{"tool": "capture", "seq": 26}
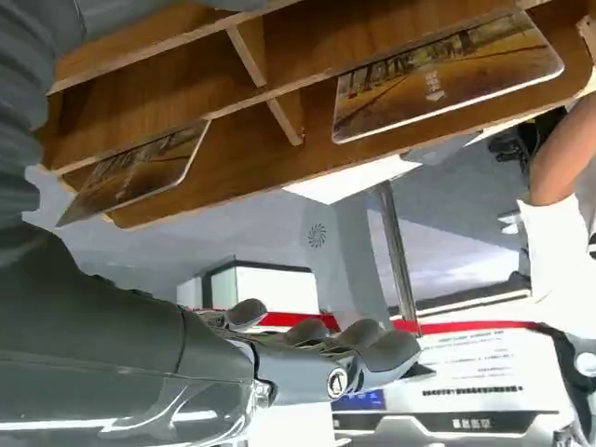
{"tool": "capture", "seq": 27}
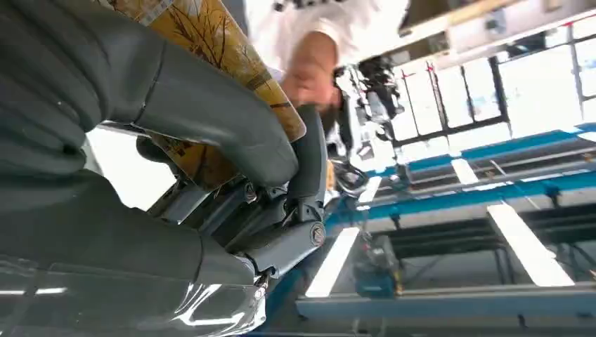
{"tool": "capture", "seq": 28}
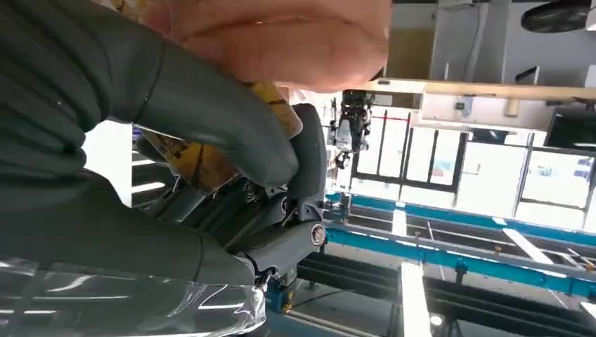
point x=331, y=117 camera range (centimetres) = 439.5
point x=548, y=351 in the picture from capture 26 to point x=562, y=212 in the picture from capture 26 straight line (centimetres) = 680.0
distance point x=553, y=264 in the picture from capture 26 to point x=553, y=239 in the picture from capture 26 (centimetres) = 5.3
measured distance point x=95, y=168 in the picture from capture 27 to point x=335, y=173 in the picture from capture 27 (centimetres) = 241.3
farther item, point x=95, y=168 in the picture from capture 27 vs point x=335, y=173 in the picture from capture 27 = point x=95, y=168 in the picture from capture 27
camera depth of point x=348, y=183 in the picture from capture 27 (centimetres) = 214.3
